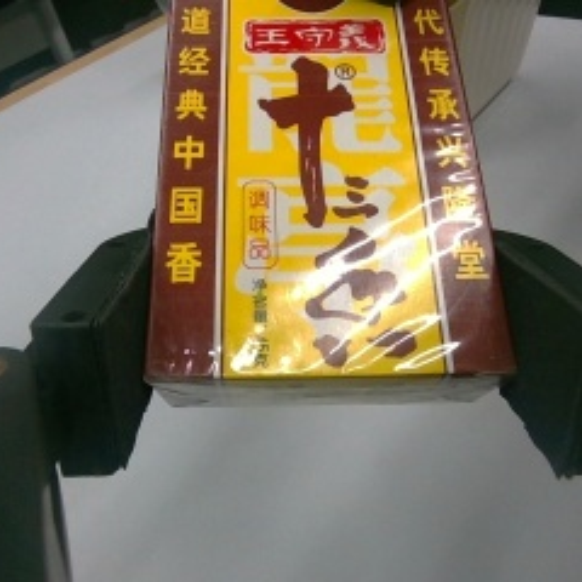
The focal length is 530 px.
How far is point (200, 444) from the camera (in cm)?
20.8
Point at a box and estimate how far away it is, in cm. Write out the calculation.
Pixel: (326, 301)
Opposite edges: (158, 202), (483, 202)
Size in pixels = 483 - 158 = 325 px
Physical size ≈ 5.3 cm
Distance from the camera = focal length * physical size / size in pixels = 530 * 5.3 / 325 = 8.6 cm
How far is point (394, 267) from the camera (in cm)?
8.2
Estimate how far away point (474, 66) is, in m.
0.291
